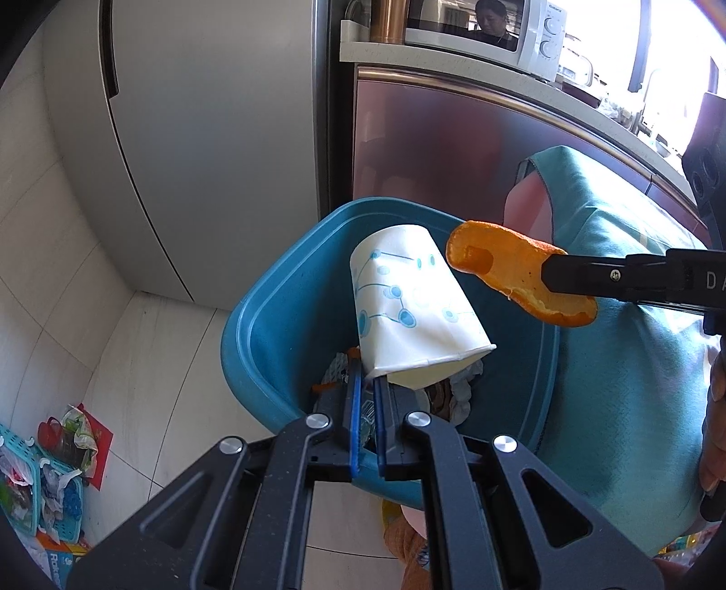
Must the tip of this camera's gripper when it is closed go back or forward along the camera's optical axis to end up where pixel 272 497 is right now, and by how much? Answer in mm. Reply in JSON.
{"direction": "back", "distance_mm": 83}

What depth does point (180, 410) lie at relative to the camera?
26.42 inches

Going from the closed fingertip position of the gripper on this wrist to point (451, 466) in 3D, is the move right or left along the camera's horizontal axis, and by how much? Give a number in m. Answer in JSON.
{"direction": "right", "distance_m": 0.022}

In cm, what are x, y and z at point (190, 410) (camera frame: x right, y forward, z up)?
(-53.3, 67.7, -35.6)

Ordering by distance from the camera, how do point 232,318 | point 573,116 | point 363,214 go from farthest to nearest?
point 573,116, point 363,214, point 232,318

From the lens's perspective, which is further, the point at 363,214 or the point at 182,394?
the point at 182,394

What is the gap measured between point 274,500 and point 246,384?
0.294 feet

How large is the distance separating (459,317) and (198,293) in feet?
2.94

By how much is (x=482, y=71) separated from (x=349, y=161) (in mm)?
331

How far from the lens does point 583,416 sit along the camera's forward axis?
94mm

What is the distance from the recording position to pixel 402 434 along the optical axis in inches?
3.02

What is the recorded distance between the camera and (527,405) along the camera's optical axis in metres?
0.14

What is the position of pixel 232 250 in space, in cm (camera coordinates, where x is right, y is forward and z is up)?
(-32.9, 63.3, 10.9)

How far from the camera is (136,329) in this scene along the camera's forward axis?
82.1cm

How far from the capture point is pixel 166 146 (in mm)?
410

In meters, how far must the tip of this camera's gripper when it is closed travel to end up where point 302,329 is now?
0.11

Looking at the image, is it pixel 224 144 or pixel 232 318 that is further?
pixel 224 144

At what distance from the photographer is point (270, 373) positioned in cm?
18.0

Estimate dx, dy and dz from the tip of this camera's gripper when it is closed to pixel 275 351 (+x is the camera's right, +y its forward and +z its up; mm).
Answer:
(-65, 63, -7)

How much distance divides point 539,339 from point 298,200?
0.48m

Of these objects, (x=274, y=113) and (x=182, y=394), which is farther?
(x=182, y=394)

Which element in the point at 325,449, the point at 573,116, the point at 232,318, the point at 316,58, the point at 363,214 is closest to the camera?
the point at 325,449

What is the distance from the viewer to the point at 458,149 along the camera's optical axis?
46.8cm

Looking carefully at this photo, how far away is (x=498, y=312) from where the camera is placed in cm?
23.0

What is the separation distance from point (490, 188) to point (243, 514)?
0.62 metres

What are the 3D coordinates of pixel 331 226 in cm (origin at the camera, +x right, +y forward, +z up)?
(-2.7, 21.6, 5.3)
